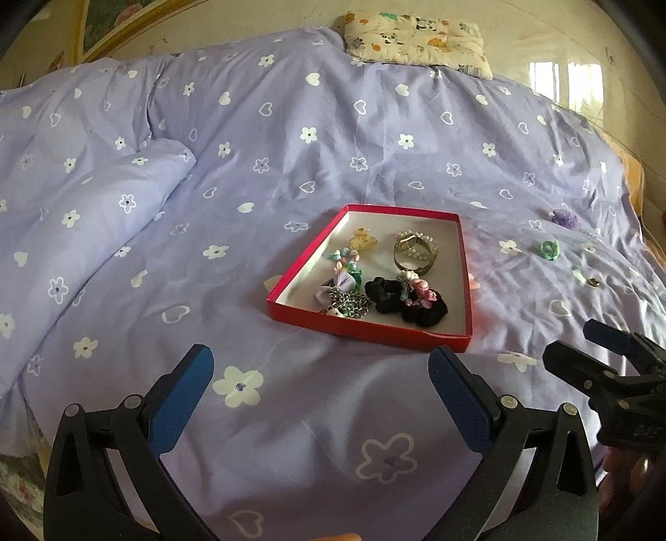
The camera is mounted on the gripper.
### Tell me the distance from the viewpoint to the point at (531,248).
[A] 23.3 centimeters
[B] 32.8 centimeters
B

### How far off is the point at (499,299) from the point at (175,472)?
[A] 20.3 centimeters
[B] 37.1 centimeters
B

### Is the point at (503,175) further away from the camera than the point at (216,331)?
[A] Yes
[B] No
A

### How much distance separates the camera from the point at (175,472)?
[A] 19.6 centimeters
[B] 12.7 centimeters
B

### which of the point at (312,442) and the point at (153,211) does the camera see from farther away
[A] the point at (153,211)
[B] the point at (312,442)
A

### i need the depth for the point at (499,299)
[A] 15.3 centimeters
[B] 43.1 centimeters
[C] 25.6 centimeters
C

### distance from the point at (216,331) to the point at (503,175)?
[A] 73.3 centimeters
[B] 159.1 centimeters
A

